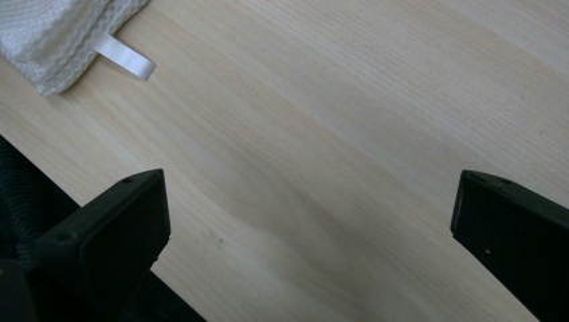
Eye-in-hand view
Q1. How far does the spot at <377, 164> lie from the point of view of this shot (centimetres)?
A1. 13.6 centimetres

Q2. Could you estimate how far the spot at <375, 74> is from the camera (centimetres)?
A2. 14.0 centimetres

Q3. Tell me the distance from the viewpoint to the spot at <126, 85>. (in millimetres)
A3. 157 millimetres

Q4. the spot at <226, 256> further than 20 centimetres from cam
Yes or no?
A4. no

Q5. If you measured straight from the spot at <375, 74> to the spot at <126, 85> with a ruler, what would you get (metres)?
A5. 0.130 metres

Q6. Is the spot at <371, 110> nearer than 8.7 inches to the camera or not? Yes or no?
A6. yes

